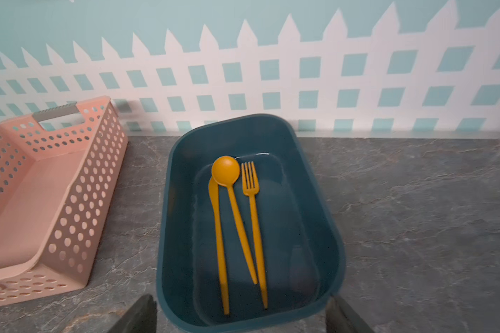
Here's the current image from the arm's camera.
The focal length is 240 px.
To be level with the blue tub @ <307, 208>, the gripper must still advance 6 inches.
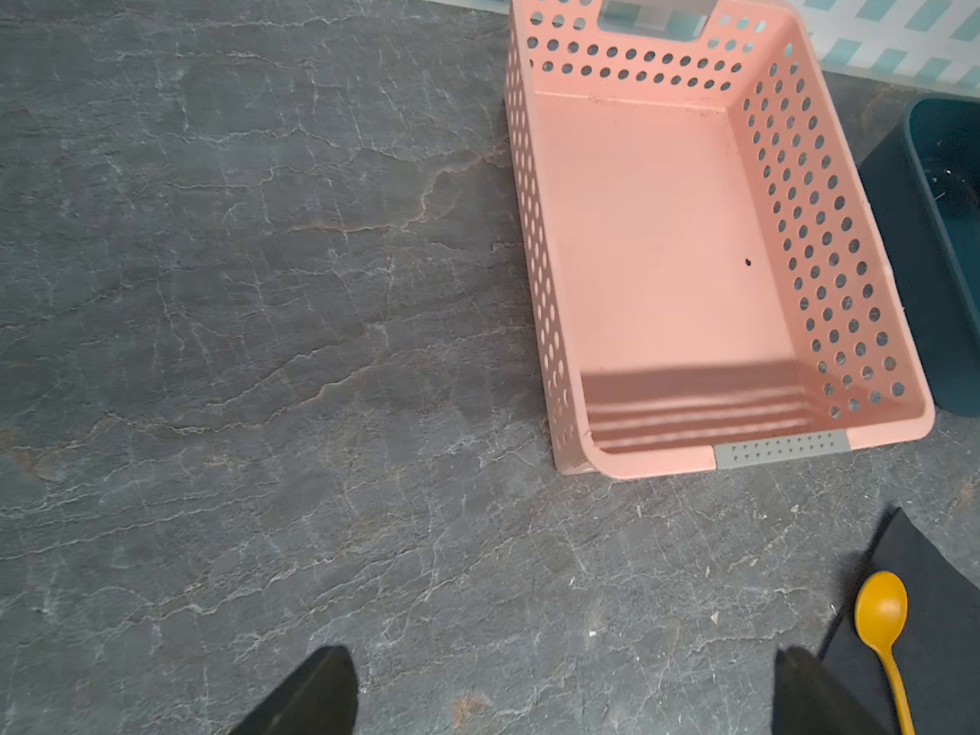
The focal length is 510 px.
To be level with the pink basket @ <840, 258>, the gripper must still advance 11 inches.
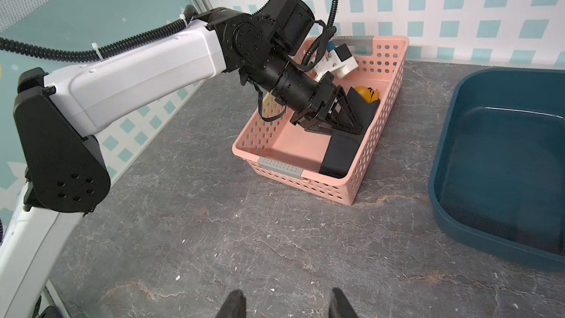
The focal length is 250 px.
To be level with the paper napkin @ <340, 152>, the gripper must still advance 13 inches.
